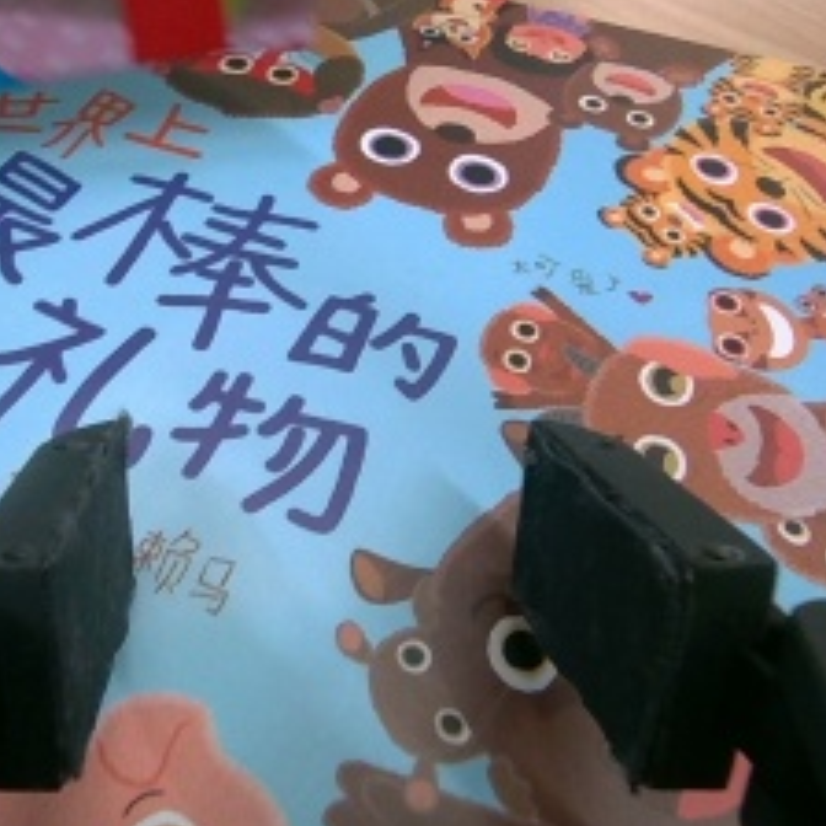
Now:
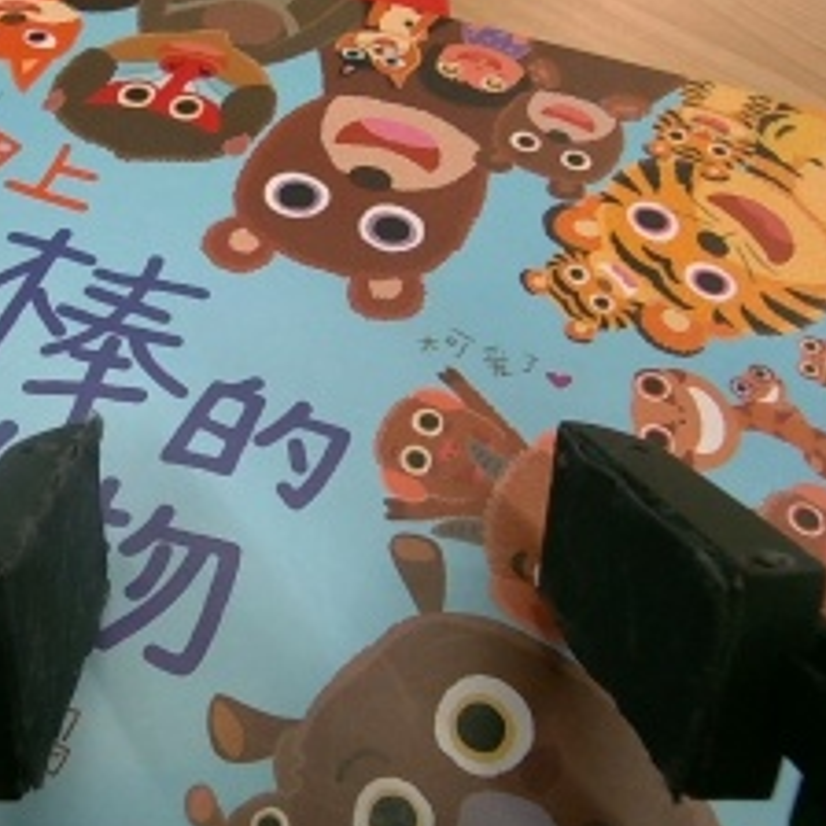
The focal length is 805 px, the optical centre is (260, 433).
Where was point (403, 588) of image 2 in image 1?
[515, 463]
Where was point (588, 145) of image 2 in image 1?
[650, 107]
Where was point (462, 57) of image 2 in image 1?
[529, 34]
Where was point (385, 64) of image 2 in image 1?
[459, 40]
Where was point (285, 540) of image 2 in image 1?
[406, 424]
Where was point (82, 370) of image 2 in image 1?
[210, 287]
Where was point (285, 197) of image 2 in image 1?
[380, 147]
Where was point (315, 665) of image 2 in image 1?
[442, 525]
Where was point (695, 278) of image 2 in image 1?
[756, 215]
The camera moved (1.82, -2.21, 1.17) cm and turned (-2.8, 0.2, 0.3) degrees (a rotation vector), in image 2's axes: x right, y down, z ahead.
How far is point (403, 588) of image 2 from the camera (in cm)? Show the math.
Match in image 1: (515, 463)
Lens distortion: small
Corrected for the turn = (515, 463) rotated by (2.8, -0.2, -0.3) degrees = (512, 422)
Parallax in y = 422 - 588 = -166 px
Pixels from centre = 422 - 433 = -11 px
Depth = (focal length · move down - pixels from centre · move ahead) / parallax = (805 · (-2.21) - (-11) · 1.17) / (-166) = (-1779.05 - (-12.87)) / (-166) = -1766.18 / (-166) = 10.6 cm
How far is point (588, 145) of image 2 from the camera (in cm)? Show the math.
Match in image 1: (650, 107)
Lens distortion: small
Corrected for the turn = (650, 107) rotated by (2.8, -0.2, -0.3) degrees = (653, 59)
Parallax in y = 59 - 145 = -86 px
Pixels from centre = 59 - 433 = -374 px
Depth = (focal length · move down - pixels from centre · move ahead) / parallax = (805 · (-2.21) - (-374) · 1.17) / (-86) = (-1779.05 - (-437.58)) / (-86) = -1341.47 / (-86) = 15.6 cm
